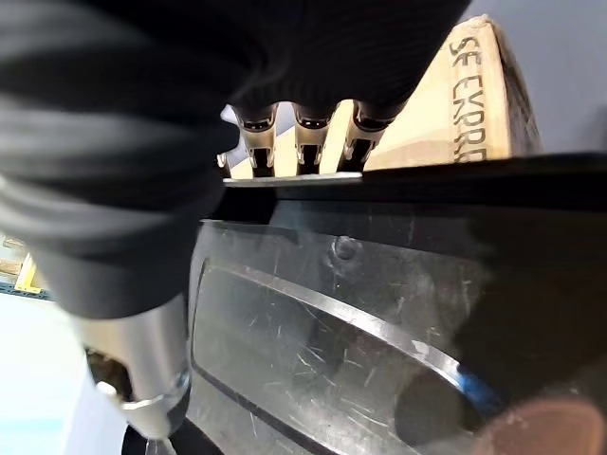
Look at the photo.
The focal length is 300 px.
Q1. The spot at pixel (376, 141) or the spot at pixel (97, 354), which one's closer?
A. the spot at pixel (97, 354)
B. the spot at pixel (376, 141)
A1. A.

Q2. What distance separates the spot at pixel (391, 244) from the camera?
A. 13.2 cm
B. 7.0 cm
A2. A.

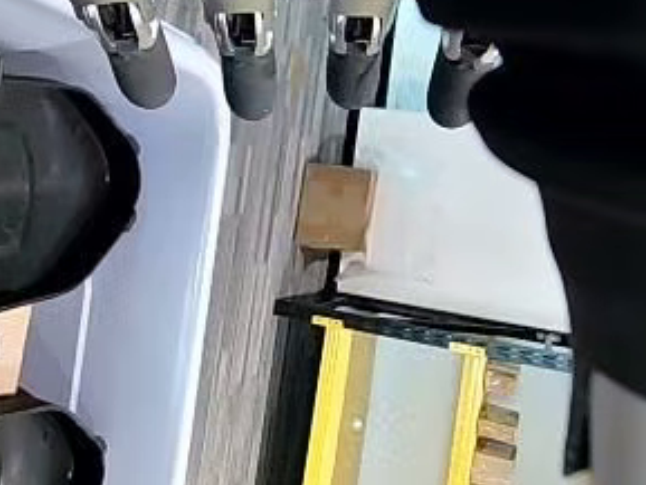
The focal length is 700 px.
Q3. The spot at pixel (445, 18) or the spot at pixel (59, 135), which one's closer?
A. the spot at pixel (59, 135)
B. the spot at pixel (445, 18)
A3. B.

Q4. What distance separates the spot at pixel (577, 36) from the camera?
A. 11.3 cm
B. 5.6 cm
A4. B.

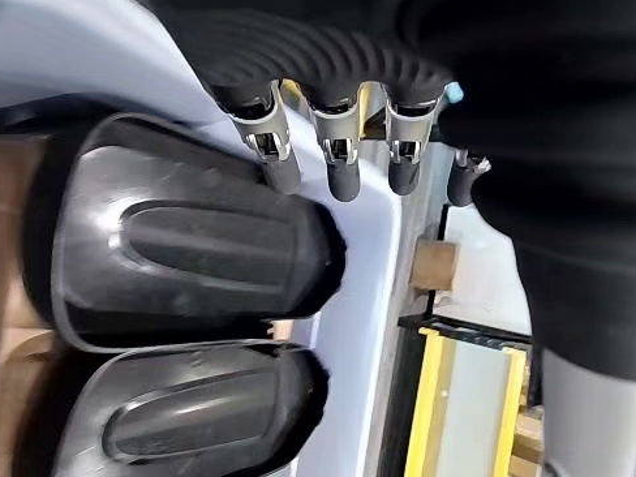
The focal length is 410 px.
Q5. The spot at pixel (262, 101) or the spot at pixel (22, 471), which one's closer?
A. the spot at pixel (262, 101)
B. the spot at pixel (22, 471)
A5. A.

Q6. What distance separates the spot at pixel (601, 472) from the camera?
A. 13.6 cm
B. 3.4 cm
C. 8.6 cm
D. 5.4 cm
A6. D.

